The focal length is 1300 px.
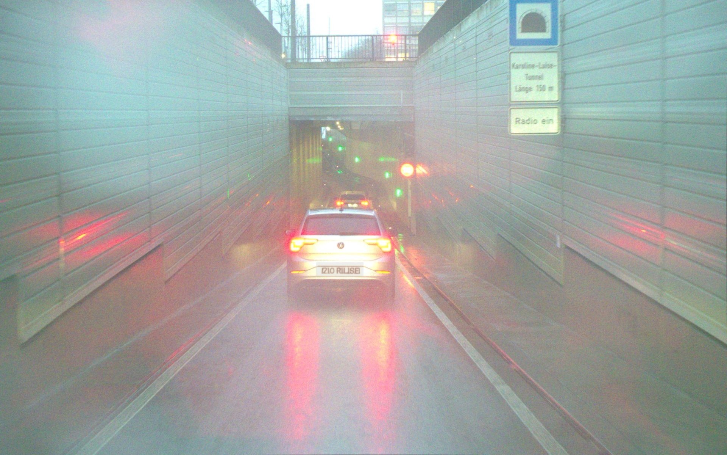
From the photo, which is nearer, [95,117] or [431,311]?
[95,117]

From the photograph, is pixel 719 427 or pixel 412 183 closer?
pixel 719 427

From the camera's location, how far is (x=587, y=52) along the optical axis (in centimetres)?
1488

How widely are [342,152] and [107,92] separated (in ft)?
12.2

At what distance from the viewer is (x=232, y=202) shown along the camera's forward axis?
23.7m

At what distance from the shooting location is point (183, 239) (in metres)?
17.3

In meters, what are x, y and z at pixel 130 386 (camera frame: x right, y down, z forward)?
(-1.87, 1.31, 10.53)

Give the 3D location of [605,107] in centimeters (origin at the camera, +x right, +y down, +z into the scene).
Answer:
(280, -132, 1488)

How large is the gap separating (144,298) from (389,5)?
4.38 m

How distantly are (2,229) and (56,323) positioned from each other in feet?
5.62

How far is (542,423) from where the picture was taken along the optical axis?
8924 millimetres

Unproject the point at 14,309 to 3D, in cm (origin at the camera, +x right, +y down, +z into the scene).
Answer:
(-230, 57, 862)

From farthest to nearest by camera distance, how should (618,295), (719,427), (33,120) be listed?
(618,295)
(33,120)
(719,427)

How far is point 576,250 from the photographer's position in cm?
1501

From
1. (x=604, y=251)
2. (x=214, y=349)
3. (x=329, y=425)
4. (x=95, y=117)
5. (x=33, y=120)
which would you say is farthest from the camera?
(x=329, y=425)

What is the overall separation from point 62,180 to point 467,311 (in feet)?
20.5

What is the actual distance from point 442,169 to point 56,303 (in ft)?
20.9

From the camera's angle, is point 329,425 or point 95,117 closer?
point 95,117

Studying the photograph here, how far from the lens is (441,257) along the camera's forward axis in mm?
15120

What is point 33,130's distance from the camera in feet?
30.6

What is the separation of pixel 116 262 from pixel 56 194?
2584 millimetres

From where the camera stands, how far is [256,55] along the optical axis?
29.6 m

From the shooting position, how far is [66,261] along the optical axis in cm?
1024
